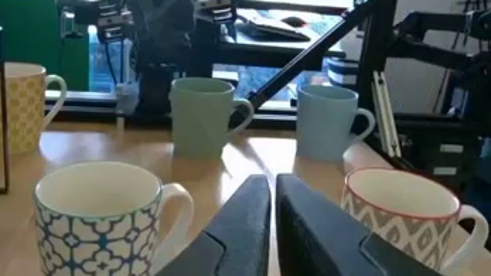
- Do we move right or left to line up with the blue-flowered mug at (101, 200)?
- left
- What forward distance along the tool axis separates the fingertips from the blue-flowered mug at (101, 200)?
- 17.9 cm
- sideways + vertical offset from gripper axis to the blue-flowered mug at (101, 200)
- left 9.7 cm and down 11.0 cm
